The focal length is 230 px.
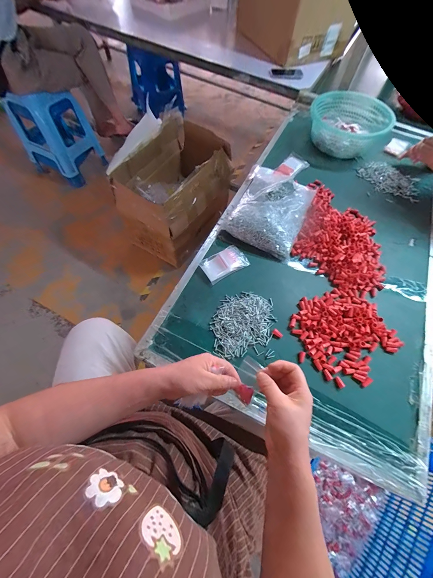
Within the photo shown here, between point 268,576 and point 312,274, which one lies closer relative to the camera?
point 268,576

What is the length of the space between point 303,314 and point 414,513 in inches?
36.18

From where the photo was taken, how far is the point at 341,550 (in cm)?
85.5

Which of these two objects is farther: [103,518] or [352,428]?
[352,428]

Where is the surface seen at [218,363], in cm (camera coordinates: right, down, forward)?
(0.4, 12.2, 37.0)

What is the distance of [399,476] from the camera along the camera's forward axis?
1.299ft

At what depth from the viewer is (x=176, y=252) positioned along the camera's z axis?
4.446 feet

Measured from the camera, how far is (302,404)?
1.004 feet

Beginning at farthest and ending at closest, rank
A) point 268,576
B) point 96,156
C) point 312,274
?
point 96,156, point 312,274, point 268,576

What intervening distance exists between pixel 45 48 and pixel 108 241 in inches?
38.46

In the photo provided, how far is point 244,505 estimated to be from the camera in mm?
401

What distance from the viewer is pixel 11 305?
137.4 centimetres

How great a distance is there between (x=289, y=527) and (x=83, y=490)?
0.235 metres

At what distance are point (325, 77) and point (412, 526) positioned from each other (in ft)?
6.435

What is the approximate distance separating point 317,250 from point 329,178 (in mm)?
346

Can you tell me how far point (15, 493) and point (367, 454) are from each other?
1.711 feet

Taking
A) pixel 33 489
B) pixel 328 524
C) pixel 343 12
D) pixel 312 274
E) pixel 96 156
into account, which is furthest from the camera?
pixel 96 156

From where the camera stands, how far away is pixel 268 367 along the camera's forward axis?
13.82 inches

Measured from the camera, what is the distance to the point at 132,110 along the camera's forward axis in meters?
2.150

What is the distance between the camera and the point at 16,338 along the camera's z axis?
1.236 meters

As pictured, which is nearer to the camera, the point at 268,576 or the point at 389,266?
the point at 268,576

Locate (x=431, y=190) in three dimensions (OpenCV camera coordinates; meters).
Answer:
(0.722, -0.330, 0.761)

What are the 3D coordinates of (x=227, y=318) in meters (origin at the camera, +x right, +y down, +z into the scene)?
(0.026, 0.068, 0.520)
